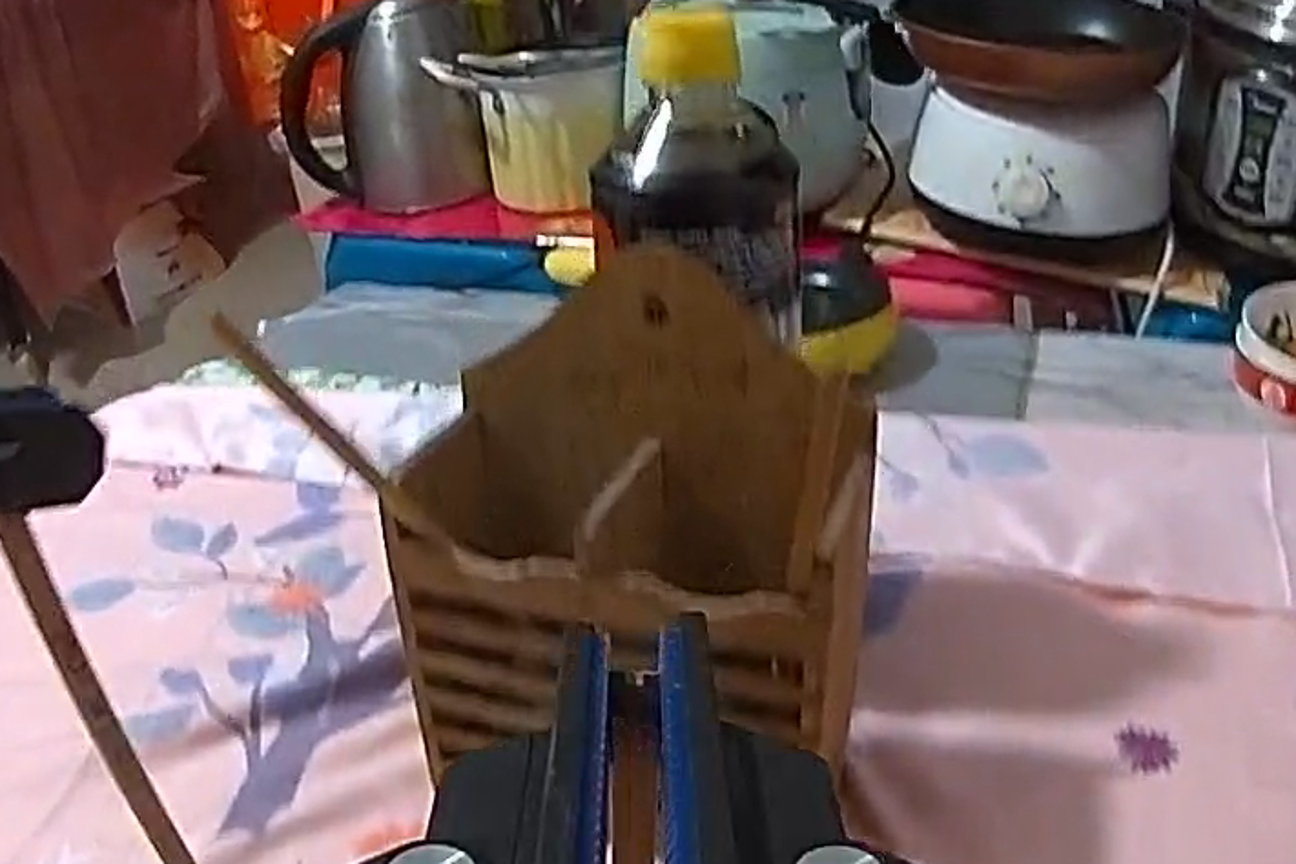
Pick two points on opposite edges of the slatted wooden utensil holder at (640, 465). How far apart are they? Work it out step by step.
Real size ≈ 14.9 cm
Opposite edges: (383, 512), (870, 509)
Size in the image = sqrt((870 - 383)^2 + (512 - 509)^2) = 487 px
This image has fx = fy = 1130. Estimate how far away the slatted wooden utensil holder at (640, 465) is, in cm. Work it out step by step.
Distance from the camera = focal length * real size / size in the image = 1130 * 14.9 / 487 = 34.6 cm
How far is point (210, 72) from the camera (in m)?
2.052
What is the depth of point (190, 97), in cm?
202.0
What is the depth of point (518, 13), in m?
2.157
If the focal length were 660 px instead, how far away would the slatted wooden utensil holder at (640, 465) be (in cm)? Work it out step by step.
Distance from the camera = focal length * real size / size in the image = 660 * 14.9 / 487 = 20.2 cm
